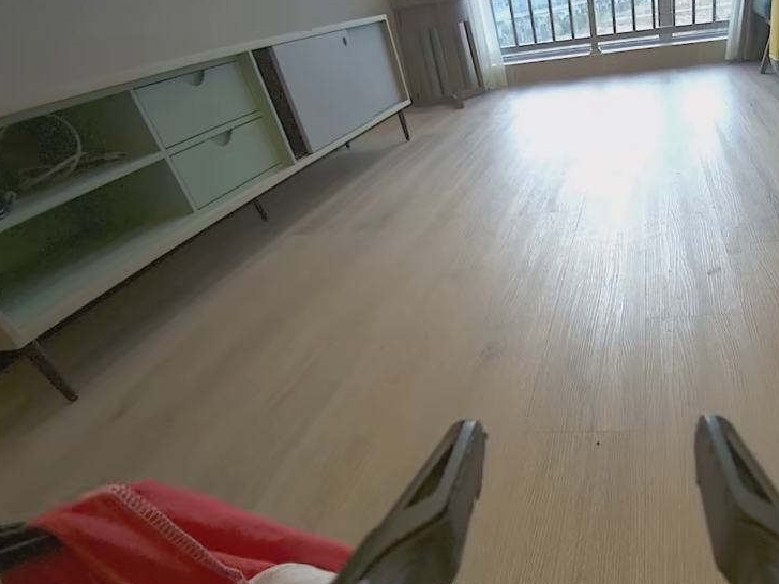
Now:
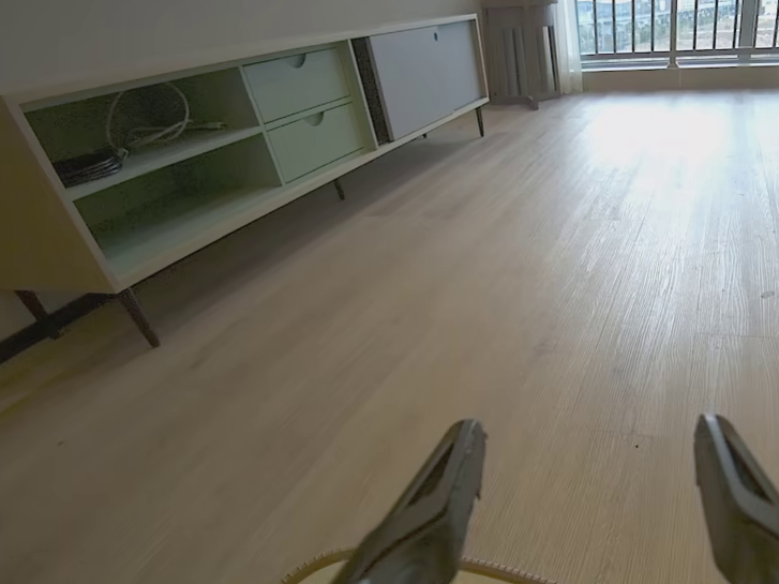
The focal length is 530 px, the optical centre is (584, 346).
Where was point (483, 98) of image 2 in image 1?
[404, 100]
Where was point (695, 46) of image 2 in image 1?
[616, 30]
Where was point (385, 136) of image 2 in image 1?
[302, 149]
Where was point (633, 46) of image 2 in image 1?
[554, 35]
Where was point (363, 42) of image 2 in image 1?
[266, 52]
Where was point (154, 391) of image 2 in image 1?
[72, 451]
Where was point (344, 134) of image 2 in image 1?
[257, 151]
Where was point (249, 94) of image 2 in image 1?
[145, 119]
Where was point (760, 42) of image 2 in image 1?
[680, 21]
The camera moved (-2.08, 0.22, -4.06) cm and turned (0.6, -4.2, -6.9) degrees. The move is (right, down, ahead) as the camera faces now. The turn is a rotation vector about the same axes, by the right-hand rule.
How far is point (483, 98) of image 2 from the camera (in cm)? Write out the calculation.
Same point in image 1: (404, 100)
Lens distortion: small
Without the rotation = (404, 100) rotated by (-0.6, 4.2, 6.9) degrees = (476, 94)
Disparity in x = 476 − 483 = -7 px, too small to triangulate
Depth by eye ≈ 252.5 cm
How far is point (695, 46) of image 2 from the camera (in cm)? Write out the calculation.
Same point in image 1: (616, 30)
Lens distortion: small
Without the rotation = (616, 30) rotated by (-0.6, 4.2, 6.9) degrees = (693, 43)
Disparity in y = 43 − 46 = -3 px, too small to triangulate
Depth by eye ≈ 339.0 cm
